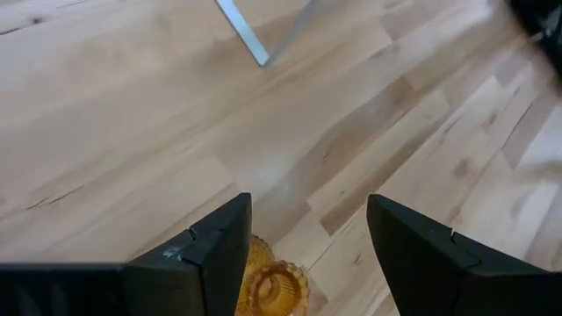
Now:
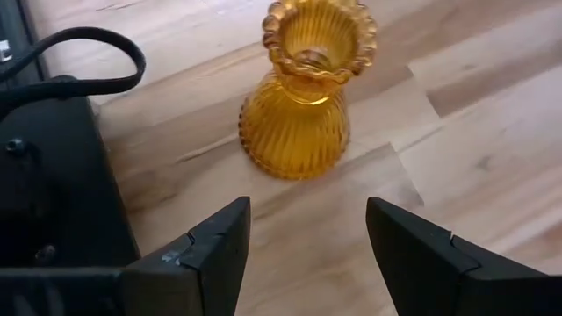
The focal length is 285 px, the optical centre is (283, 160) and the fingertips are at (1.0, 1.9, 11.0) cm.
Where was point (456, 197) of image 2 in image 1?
[344, 289]
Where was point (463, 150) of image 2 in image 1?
[345, 255]
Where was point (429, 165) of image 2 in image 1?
[328, 272]
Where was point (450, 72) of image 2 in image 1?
[333, 198]
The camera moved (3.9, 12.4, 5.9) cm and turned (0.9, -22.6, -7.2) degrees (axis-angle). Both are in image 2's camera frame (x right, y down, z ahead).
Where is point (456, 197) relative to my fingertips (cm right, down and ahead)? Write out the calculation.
Match in image 1: (344, 289)
Lens distortion: small
Without the rotation = (344, 289) rotated by (-0.9, 22.6, 7.2) degrees = (459, 333)
Parallax in y = 333 - 197 = 136 px
Pixels from centre = 333 - 160 = 173 px
Depth = (focal length * move down - pixels from centre * move ahead) / parallax = (285 * 12.4 - 173 * 5.9) / 136 = (3534 - 1020.7) / 136 = 2513.3 / 136 = 18.5 cm
Right of the camera ≈ 11.4 cm
Down from the camera ≈ 2.4 cm
Offset = (right, down, depth) - fingertips = (11.4, 2.4, 18.5) - (1.0, 1.9, 11.0) = (10.4, 0.5, 7.5) cm
Would the fingertips close on that exact spot? no
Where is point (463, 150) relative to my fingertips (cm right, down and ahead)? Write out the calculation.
Match in image 1: (345, 255)
Lens distortion: small
Without the rotation = (345, 255) rotated by (-0.9, 22.6, 7.2) degrees = (466, 294)
Parallax in y = 294 - 150 = 144 px
Pixels from centre = 294 - 160 = 134 px
Depth = (focal length * move down - pixels from centre * move ahead) / parallax = (285 * 12.4 - 134 * 5.9) / 144 = (3534 - 790.6) / 144 = 2743.4 / 144 = 19.1 cm
Right of the camera = (x - centre x) * depth / focal length = (463 - 283) * 19.1 / 285 = 12.1 cm
Down from the camera = (y - centre y) * depth / focal length = (150 - 160) * 19.1 / 285 = -0.7 cm
Offset = (right, down, depth) - fingertips = (12.1, -0.7, 19.1) - (1.0, 1.9, 11.0) = (11.1, -2.6, 8.1) cm
Would the fingertips close on that exact spot? no
